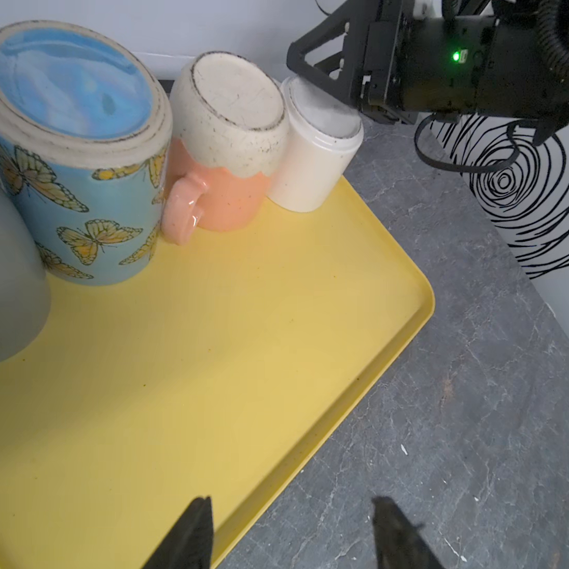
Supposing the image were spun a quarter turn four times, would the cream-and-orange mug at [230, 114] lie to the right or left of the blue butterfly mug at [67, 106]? right
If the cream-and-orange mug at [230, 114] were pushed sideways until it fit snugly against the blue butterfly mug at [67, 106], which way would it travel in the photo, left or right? left
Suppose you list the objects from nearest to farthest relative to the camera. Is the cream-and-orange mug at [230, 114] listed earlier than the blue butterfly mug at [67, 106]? no
